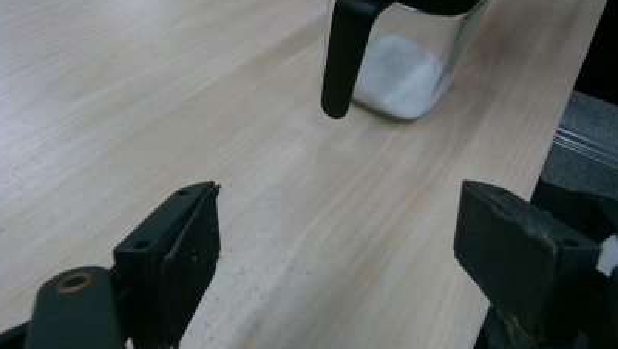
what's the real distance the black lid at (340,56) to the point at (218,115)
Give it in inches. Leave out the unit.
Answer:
3
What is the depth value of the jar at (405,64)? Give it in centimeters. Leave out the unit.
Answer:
17
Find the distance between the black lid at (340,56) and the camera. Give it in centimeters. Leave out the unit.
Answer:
15
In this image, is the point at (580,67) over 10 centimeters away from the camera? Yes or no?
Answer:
Yes
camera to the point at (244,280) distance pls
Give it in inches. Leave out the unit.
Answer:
5
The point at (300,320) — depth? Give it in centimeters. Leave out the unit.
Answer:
13
